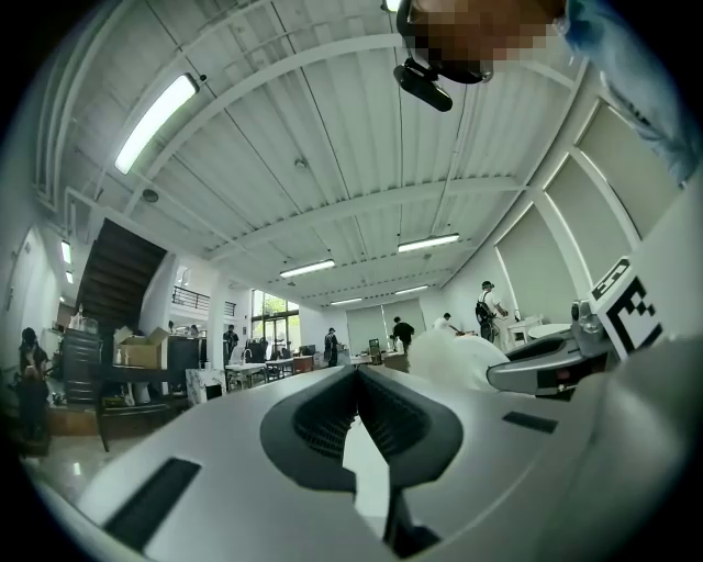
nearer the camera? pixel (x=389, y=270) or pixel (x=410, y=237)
It's pixel (x=410, y=237).
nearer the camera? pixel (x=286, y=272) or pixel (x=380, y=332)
It's pixel (x=286, y=272).
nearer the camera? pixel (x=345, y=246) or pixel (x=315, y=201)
It's pixel (x=315, y=201).
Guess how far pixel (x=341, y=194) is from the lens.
It's roughly 2.06m from the lens.
